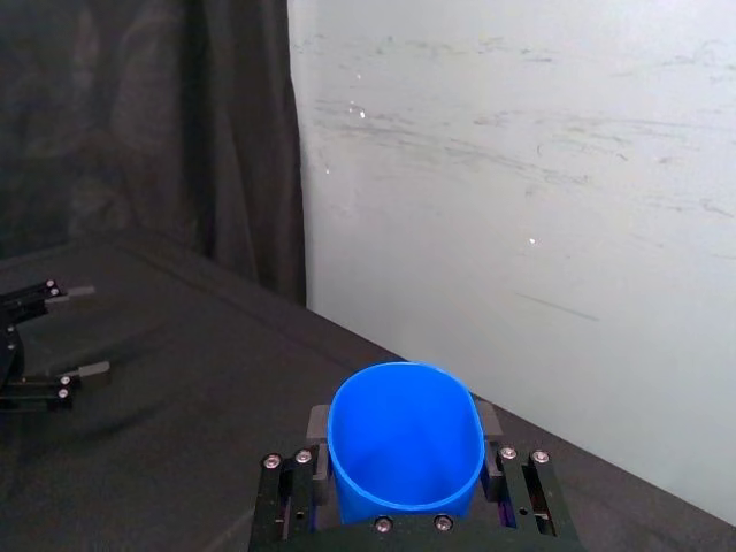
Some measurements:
Measured from the camera, the surface at 529,219 is 63 cm away.
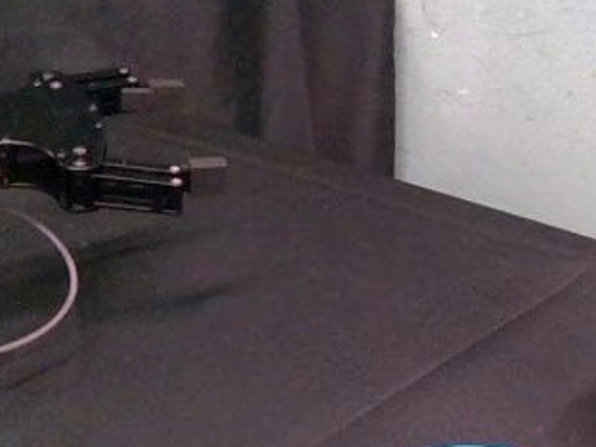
Measured from the camera, the surface at 394,71 is 93 cm away.
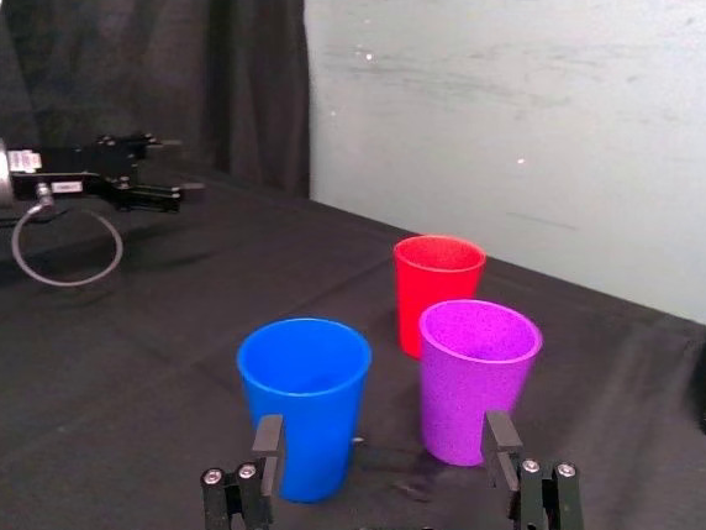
Measured from the camera, the surface at 98,268 is 49 cm away.
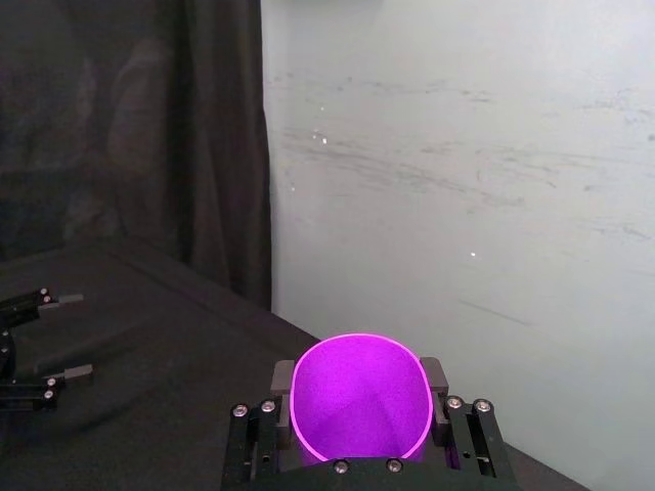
Measured from the camera, the surface at 147,420 is 38 cm away.
